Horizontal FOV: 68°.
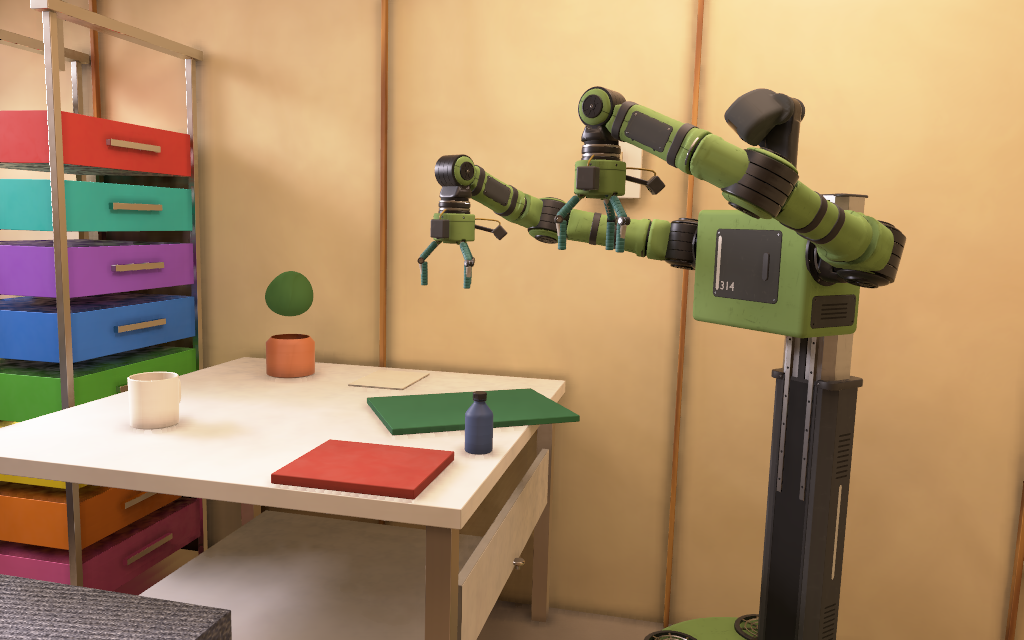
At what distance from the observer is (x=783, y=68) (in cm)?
201.8

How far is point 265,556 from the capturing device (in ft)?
6.94

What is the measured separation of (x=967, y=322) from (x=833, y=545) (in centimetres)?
81.6

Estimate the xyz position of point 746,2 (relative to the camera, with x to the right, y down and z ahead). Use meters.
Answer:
(0.622, -0.842, 2.020)

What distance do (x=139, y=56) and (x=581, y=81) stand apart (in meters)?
1.44

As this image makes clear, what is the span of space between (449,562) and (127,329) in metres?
1.38

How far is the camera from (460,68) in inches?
87.15

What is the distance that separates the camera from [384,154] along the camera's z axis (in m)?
2.27

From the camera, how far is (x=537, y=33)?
215.2 cm

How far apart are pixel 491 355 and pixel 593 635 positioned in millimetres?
861

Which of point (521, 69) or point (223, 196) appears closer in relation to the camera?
point (521, 69)

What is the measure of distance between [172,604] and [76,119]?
4.209 ft

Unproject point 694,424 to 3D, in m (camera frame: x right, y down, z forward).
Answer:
(0.523, 0.299, 2.182)

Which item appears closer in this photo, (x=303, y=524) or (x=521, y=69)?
(x=521, y=69)

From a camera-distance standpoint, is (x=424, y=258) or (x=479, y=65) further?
(x=479, y=65)

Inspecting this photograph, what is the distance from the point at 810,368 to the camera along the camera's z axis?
1.54 m

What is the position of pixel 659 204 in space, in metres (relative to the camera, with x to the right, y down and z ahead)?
(0.413, -0.323, 2.132)

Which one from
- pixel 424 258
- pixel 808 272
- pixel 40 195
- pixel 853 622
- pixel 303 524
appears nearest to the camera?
pixel 808 272

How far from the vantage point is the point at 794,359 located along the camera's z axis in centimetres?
158.2

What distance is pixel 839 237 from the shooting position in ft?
3.85

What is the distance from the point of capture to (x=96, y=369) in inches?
82.84

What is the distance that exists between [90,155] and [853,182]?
2.01 meters

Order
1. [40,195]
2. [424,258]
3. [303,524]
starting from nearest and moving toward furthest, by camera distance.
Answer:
[424,258]
[40,195]
[303,524]
